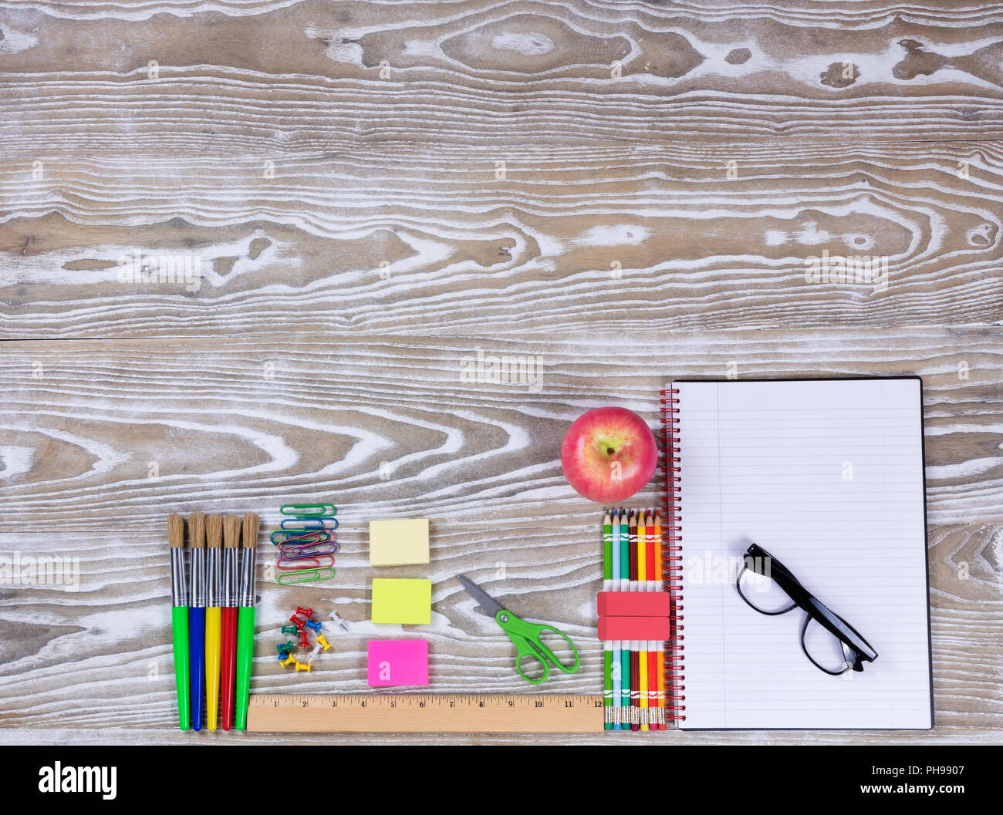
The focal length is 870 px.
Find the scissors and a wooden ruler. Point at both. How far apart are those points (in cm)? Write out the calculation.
Scissors: pixel (522, 634), depth ≈ 74.8 cm
Wooden ruler: pixel (424, 712), depth ≈ 74.7 cm
Gap in the image plane ≈ 10.8 cm
Depth gap = 74.8 − 74.7 = 0.1 cm
Distance = √(gap in the image plane² + depth gap²) = √(10.8² + 0.1²) = 10.8 cm
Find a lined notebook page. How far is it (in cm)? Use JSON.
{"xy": [819, 533], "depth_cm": 75.0}
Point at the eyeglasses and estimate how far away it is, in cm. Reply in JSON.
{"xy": [812, 614], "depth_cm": 72.9}
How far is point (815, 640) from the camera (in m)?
0.743
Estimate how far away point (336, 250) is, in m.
0.769
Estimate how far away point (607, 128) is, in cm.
77.0
